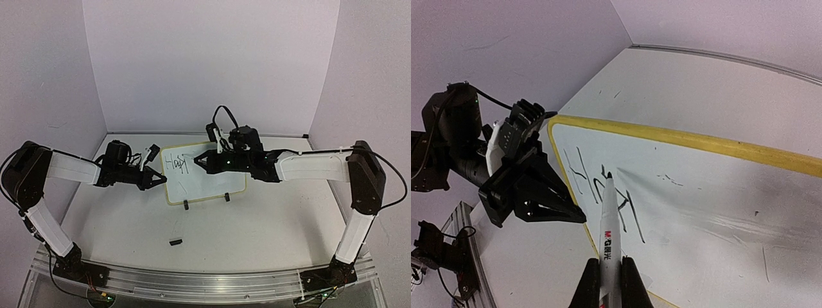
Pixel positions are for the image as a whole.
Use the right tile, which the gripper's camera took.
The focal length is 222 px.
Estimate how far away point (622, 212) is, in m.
0.17
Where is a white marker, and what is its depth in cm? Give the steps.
Location: (609, 218)
Endpoints: (599, 240), (620, 240)
Size in pixels = 620 - 599 = 21 px
Actual size ≈ 1.0 cm
Distance = focal length × actual size / size in pixels = 222 × 1.0 / 21 = 10.6 cm
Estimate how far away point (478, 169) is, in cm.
22.8
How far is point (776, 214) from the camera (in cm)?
8.1
